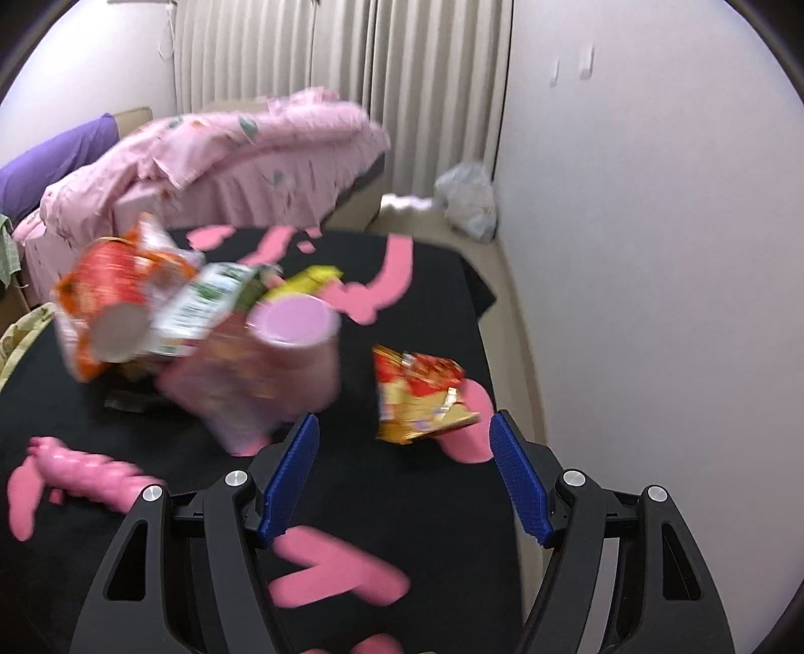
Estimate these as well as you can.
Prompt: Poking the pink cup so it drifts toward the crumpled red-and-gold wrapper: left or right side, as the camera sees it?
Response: Left

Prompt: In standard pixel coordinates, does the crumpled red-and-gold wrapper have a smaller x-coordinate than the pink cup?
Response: No

